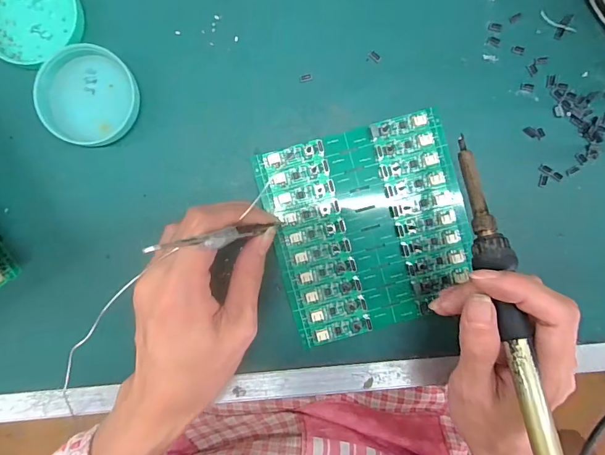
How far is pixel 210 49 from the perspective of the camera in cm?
28.8

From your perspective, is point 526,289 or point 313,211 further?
point 313,211

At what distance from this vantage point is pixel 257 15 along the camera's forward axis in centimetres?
28.8

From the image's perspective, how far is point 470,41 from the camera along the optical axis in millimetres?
292

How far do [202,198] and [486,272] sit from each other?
0.615 ft

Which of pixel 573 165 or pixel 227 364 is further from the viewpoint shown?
pixel 573 165

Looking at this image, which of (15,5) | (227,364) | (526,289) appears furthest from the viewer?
(15,5)

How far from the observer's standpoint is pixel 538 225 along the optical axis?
0.297 metres

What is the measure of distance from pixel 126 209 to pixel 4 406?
16.1 cm

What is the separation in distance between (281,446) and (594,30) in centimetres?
41.9

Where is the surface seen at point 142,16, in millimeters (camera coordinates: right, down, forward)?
(-110, -146, 286)

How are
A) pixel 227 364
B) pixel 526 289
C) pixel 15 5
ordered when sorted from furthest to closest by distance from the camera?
1. pixel 15 5
2. pixel 227 364
3. pixel 526 289

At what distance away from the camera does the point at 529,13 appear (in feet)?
0.950

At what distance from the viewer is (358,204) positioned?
11.39 inches

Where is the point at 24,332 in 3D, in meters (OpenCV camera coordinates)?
(-0.193, 0.072, 0.286)

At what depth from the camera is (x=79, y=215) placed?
28.9 centimetres

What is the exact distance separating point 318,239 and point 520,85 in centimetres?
17.9

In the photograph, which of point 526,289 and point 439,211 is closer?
point 526,289

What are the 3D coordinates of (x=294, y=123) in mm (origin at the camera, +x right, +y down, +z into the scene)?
(-5, -72, 289)

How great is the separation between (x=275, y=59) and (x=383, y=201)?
125 millimetres

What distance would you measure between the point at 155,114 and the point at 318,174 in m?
0.122

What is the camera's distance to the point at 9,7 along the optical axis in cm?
28.1

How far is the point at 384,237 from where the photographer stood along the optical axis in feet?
0.956
